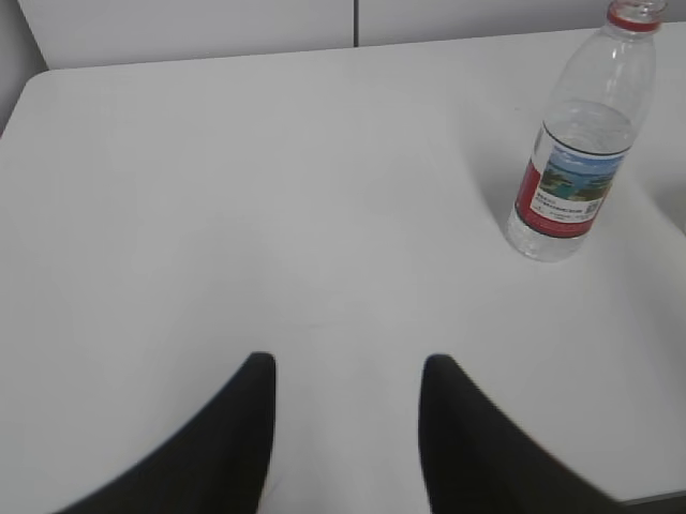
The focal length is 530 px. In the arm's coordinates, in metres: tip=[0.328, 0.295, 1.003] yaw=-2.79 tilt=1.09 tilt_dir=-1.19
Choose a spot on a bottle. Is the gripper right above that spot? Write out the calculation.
Bottle: at (579, 139)
Spot straight below the gripper: below the image
Gap right in the image ~ 0.148 m
Gap up in the image ~ 0.237 m
Image right, in the arm's axes = (cos(yaw), sin(yaw)) = (cos(-2.79), sin(-2.79)) = (-0.939, -0.344)
Image up, in the arm's axes = (-sin(yaw), cos(yaw)) = (0.344, -0.939)
Move = gap right * image right + gap up * image up = 0.148 * (-0.939, -0.344) + 0.237 * (0.344, -0.939) = (-0.057, -0.273) m
Goal = tip + move = (0.328, 0.295) + (-0.057, -0.273) = (0.271, 0.022) m
Distance to move = sqrt((-0.057)**2 + (-0.273)**2) = 0.279 m
Lined up (within 0.02 m)? 0.279 >= 0.02, so no
